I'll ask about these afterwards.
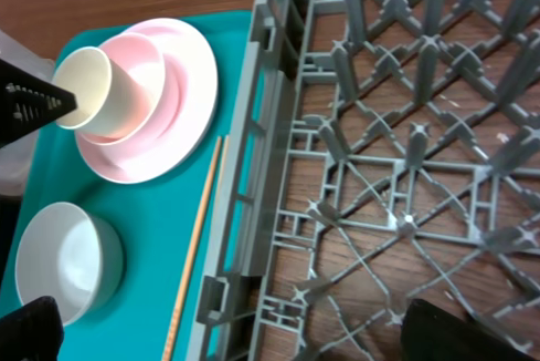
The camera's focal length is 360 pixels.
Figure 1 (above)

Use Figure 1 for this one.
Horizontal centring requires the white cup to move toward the right.
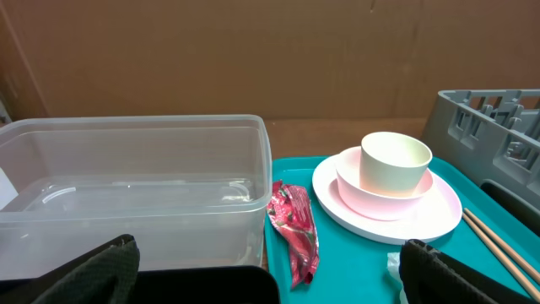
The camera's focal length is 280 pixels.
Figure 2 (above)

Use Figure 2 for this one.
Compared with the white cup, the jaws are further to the left in the image.
